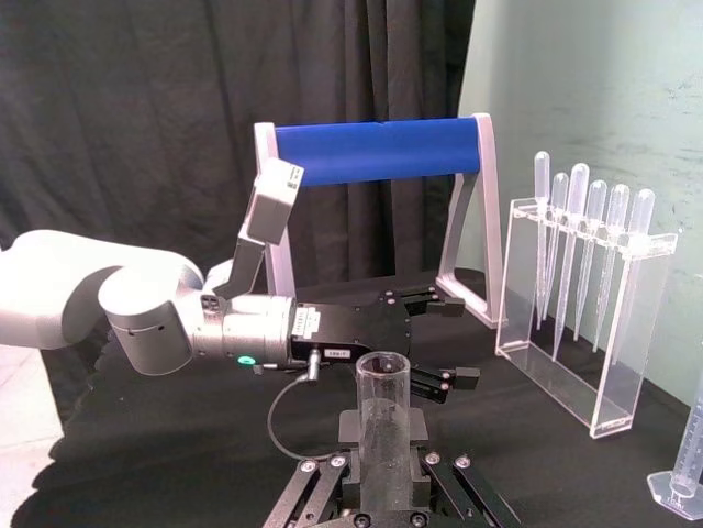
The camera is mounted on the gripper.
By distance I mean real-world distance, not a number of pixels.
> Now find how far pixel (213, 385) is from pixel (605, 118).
829 mm
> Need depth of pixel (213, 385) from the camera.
498 mm
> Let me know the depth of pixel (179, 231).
1205 mm
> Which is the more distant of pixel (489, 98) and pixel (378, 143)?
Pixel (489, 98)
